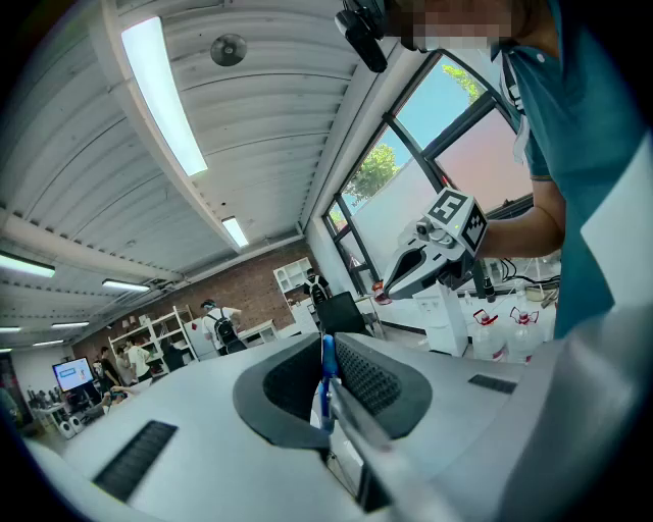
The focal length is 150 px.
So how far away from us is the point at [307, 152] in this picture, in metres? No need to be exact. 2.3 m.
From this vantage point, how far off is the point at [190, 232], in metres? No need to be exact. 2.6 m.
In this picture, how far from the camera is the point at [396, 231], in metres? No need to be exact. 2.4 m.
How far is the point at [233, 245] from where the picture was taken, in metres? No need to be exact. 3.7 m.
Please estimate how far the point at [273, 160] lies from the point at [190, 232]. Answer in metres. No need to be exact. 2.3 m.
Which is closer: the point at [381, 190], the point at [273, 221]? The point at [381, 190].
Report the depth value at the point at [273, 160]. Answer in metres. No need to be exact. 2.1 m.
